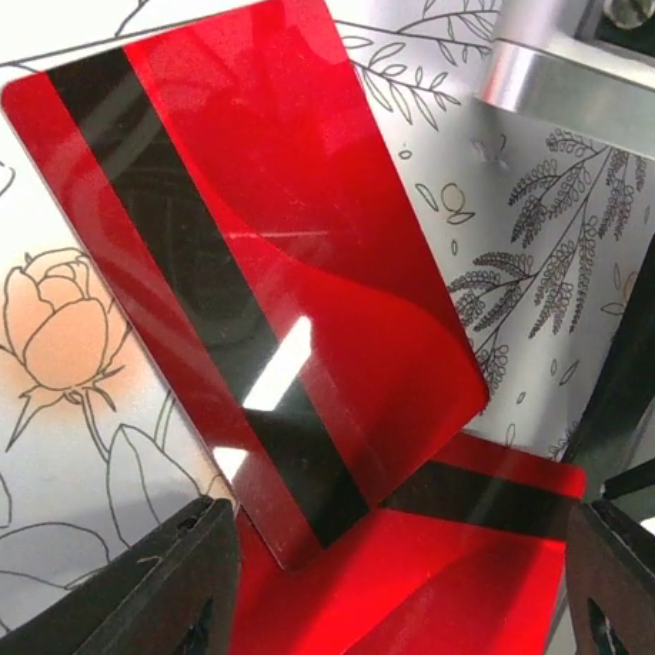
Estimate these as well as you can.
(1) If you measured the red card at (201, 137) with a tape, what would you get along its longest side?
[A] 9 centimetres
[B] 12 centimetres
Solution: [A]
